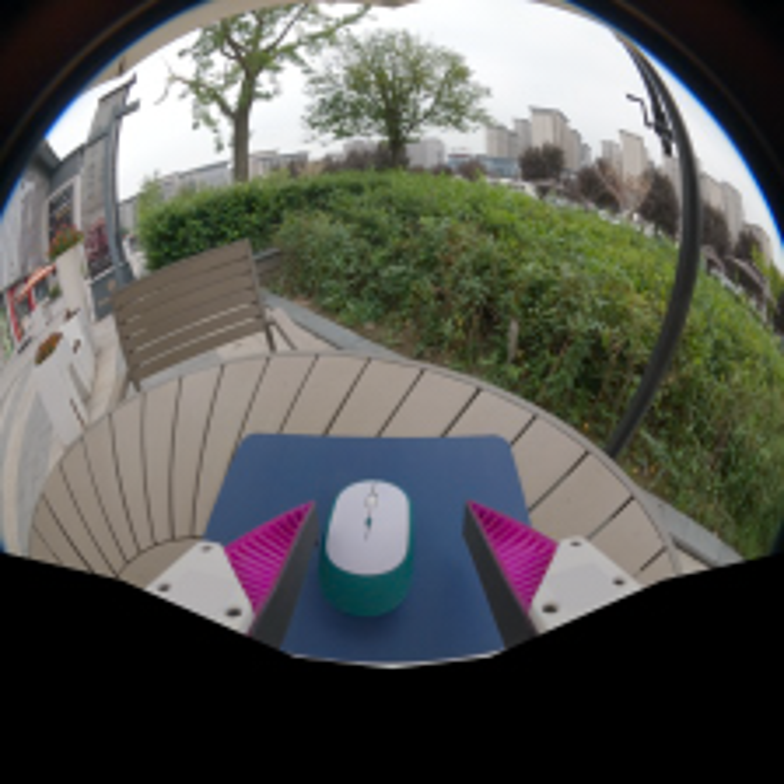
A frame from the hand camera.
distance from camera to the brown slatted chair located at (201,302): 27.7 inches
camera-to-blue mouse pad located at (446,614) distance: 6.1 inches
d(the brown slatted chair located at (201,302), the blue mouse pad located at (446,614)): 34.5 inches
